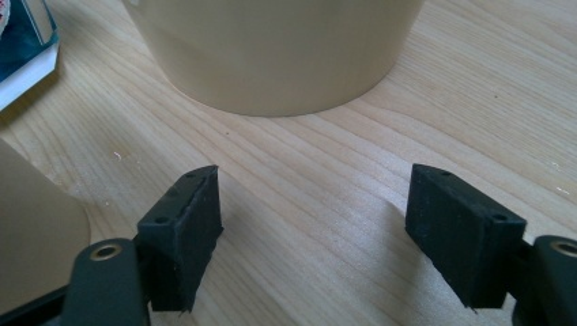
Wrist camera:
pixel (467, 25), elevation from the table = 0 mm
